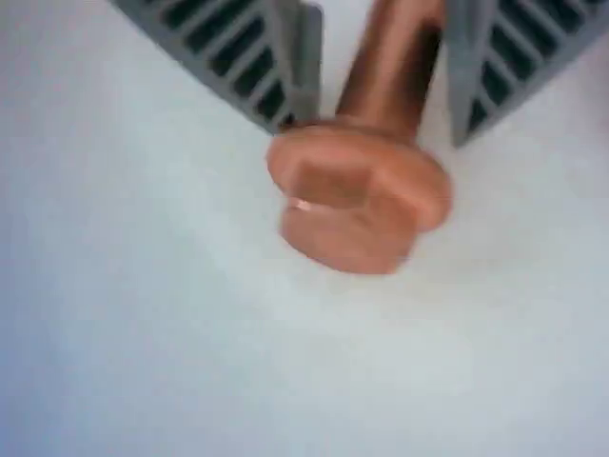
### The spot at x=559, y=117 — depth? Round it. Reply in plain English.
Judging by eye, the spot at x=559, y=117 is 4 inches from the camera.

### Is the spot at x=566, y=107 nearer than 8.5 inches to the camera or not? Reply YES or NO.
YES

### How far is the spot at x=561, y=129 from where the picture was taken? Round it. Reply in plain English.
Seen from the camera, the spot at x=561, y=129 lies at a depth of 4 inches.

### What's the z-distance of the spot at x=604, y=218 from the camera? Round it. Reply in plain English.
The spot at x=604, y=218 lies at roughly 5 inches from the camera.

